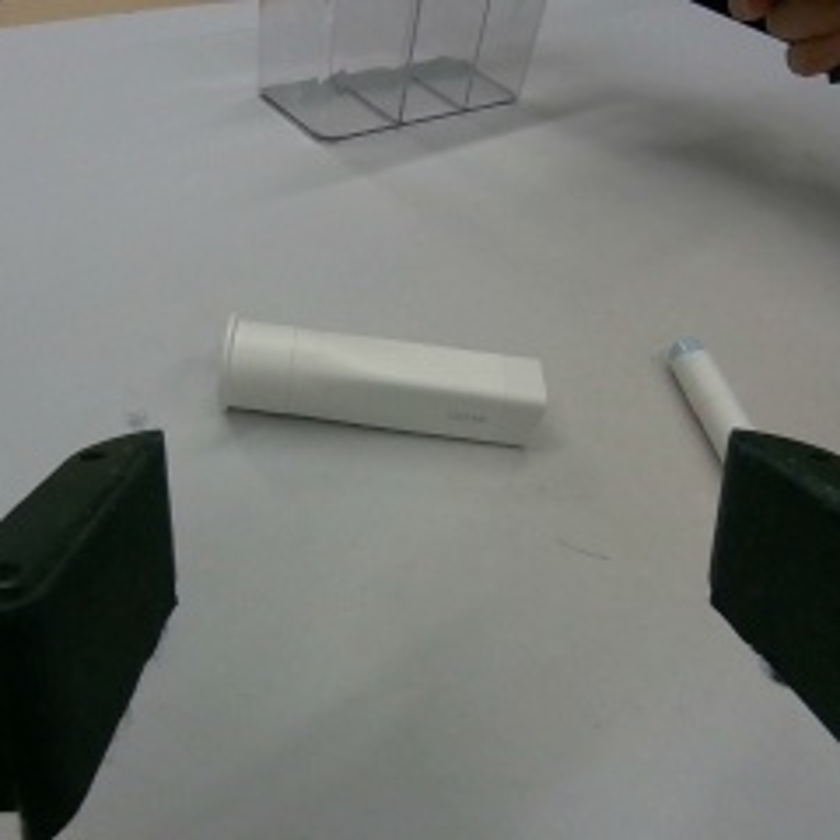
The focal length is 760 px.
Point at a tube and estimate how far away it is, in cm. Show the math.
Location: (386, 383)
Edge pixels: (223, 361), (545, 407)
Size in the image = √((545 - 223)² + (407 - 361)²) = 325 px
Actual size ≈ 8.7 cm
Depth = focal length · actual size / size in the image = 760 · 8.7 / 325 = 20.3 cm
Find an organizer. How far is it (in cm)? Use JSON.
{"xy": [400, 57], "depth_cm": 32.6}
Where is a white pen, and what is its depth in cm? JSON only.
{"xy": [712, 393], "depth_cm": 23.2}
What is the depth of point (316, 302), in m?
0.255
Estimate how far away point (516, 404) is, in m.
0.206
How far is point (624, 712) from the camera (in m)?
0.167
